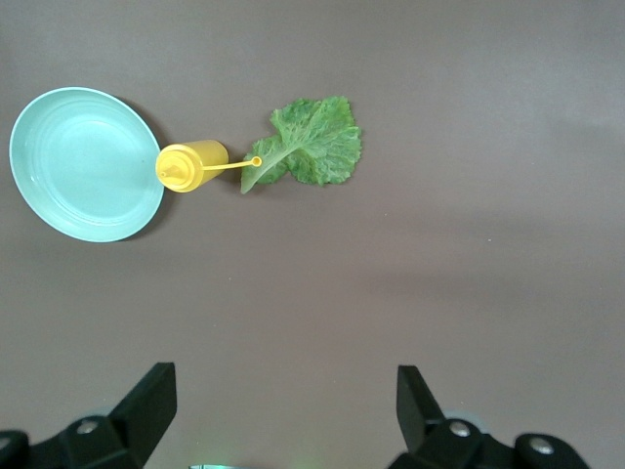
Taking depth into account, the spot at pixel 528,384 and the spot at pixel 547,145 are 38 cm apart.
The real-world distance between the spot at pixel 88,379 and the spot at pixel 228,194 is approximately 39 cm.
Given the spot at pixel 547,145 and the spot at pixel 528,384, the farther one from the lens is the spot at pixel 528,384.
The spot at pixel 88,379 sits 61 cm from the camera.
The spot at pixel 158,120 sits 49 cm from the camera.
